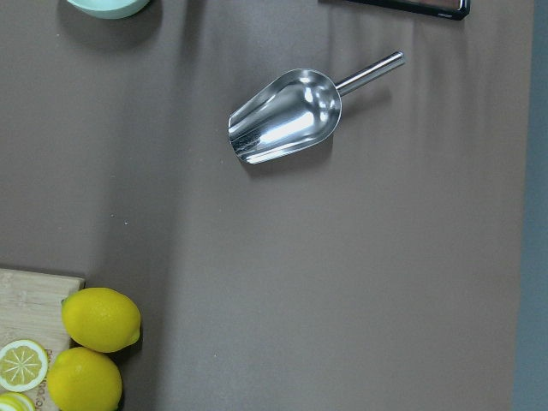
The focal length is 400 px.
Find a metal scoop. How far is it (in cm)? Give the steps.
Pixel: (294, 115)
Opposite edges: (294, 70), (336, 126)
Span in pixels = sqrt((336 - 294)^2 + (126 - 70)^2) = 70 px
Physical span ≈ 8.8 cm
Distance = focal length * physical span / span in pixels = 400 * 8.8 / 70 = 50.3 cm
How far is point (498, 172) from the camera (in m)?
0.544
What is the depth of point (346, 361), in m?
0.503
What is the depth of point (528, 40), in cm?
56.8
